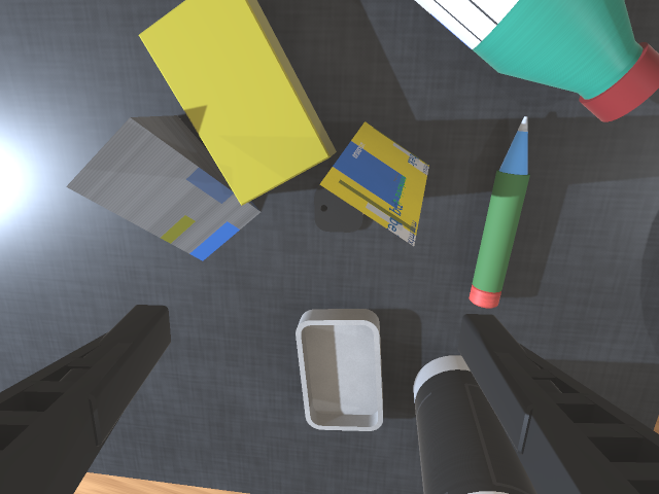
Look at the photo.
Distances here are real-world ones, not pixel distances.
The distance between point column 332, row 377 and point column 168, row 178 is 16 cm.
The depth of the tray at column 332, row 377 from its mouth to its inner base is 1 cm.
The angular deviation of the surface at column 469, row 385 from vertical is 0°.
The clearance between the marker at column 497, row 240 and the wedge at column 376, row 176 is 3 cm.
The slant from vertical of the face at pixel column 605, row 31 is 66°.
